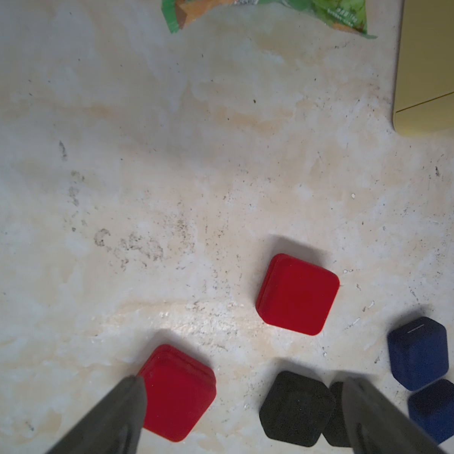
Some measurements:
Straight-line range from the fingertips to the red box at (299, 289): 11.8 centimeters.
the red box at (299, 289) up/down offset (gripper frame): Down by 3.5 centimeters.
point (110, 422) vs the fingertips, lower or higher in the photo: Lower.
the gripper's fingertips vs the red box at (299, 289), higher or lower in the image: Lower.
